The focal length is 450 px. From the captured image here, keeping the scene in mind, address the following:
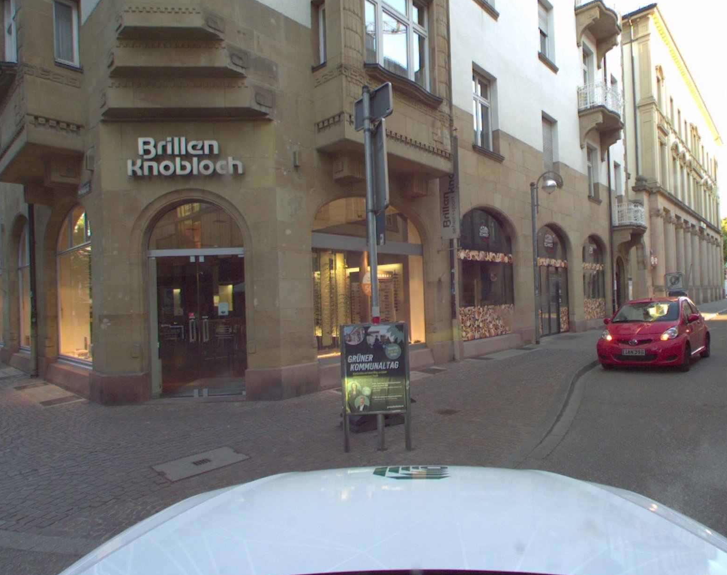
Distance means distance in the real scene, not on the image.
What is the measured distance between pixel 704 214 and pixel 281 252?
44478 millimetres

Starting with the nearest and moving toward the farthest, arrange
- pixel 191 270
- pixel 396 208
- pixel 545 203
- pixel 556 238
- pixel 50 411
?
pixel 50 411, pixel 396 208, pixel 545 203, pixel 556 238, pixel 191 270

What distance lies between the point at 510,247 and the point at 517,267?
2.02ft

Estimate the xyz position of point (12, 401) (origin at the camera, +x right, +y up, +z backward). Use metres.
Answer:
(-5.54, -1.80, -7.82)

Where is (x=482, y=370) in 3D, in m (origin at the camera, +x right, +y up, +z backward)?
(2.33, -1.59, -8.61)

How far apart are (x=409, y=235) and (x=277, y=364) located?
4542 millimetres

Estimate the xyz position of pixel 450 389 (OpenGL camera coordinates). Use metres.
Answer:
(1.41, -1.61, -7.12)

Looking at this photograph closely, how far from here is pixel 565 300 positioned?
1559cm

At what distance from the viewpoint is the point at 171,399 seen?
7111mm

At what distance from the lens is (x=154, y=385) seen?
7.55m

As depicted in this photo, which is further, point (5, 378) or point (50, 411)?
point (5, 378)

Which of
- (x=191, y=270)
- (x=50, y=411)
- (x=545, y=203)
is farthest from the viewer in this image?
(x=191, y=270)

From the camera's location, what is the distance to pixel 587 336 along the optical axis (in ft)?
46.3

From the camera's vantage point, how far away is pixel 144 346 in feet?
23.5

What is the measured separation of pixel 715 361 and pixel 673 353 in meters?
1.89

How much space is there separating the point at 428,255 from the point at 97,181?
6.03 m

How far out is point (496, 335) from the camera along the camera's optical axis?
469 inches

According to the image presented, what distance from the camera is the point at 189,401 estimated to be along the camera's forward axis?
23.1 ft

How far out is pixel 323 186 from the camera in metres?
7.75

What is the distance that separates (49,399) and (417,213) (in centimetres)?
719

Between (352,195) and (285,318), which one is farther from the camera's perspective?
(352,195)

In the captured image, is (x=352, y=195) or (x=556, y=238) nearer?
(x=352, y=195)

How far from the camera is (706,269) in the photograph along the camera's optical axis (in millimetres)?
37228
